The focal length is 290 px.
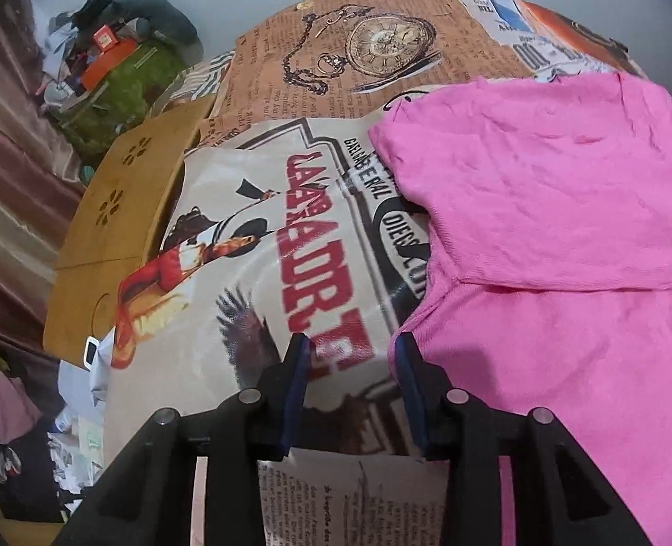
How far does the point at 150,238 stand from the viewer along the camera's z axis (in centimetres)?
32.6

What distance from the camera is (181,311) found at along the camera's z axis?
6.47 inches

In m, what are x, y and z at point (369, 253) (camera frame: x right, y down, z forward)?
(0.018, -0.010, 0.153)

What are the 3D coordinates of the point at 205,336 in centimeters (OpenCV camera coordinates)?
(-7.7, 3.7, 15.6)

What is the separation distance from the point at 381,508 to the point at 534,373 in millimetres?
89

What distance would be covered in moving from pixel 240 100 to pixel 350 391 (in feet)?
1.223

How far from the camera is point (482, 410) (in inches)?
2.75

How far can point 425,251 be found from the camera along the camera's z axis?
137 millimetres

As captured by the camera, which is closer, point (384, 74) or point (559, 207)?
point (559, 207)

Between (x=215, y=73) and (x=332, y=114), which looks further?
(x=215, y=73)

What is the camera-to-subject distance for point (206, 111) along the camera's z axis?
1.382 ft

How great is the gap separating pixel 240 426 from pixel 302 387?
33 mm

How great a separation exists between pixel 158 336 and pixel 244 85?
356 millimetres

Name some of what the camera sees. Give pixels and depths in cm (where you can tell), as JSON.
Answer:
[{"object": "newspaper-print cloth", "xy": [302, 228], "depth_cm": 17.6}, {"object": "wooden box", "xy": [127, 228], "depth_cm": 34.4}, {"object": "curtain", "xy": [4, 176]}]

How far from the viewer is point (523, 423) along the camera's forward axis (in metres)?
0.065

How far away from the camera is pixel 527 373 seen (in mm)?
97

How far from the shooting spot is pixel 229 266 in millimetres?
171

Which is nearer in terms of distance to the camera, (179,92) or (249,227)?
(249,227)
